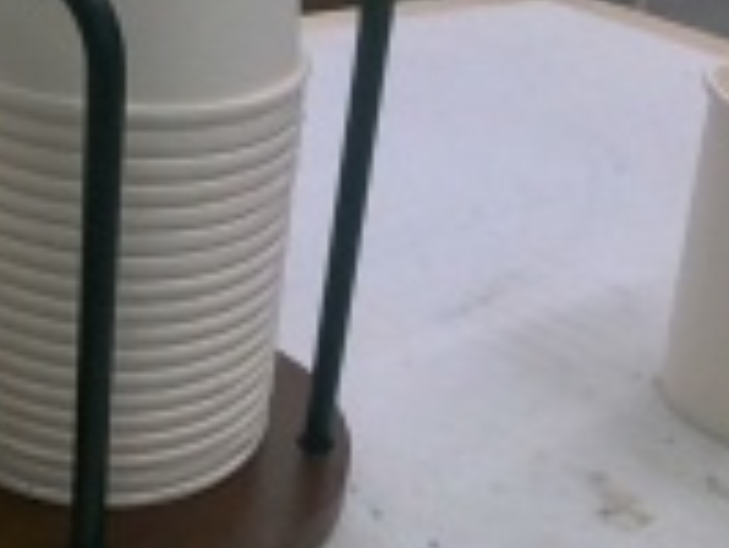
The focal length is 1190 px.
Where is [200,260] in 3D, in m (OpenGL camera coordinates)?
(-0.032, 0.003, -0.230)

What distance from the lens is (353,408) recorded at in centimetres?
31.7

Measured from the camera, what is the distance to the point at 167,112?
0.691ft

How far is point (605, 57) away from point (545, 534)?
415mm

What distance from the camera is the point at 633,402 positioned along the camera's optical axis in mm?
341

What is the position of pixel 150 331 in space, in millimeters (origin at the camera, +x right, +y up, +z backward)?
(-42, -11, -232)

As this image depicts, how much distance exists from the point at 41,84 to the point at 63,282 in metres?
0.04

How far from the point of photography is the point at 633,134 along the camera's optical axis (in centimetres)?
54.3

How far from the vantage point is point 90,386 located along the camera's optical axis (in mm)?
212

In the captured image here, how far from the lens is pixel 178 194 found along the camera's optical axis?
0.22 meters

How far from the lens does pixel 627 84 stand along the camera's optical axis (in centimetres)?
61.1

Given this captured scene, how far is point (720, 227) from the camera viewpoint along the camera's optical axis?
0.31m

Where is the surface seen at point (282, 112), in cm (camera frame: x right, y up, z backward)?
(-1.6, 3.2, -23.0)

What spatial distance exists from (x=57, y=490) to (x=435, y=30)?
45.8 cm

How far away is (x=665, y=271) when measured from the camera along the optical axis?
1.373 feet
